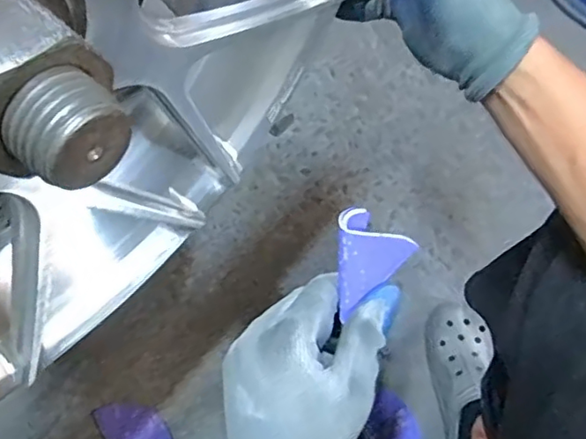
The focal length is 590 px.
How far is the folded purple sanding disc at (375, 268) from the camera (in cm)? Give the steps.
Opposite edges: (345, 209), (345, 321)
Real size ≈ 6.8 cm
Apparent size = 321 - 209 = 112 px
Distance = focal length × real size / apparent size = 590 × 6.8 / 112 = 35.8 cm
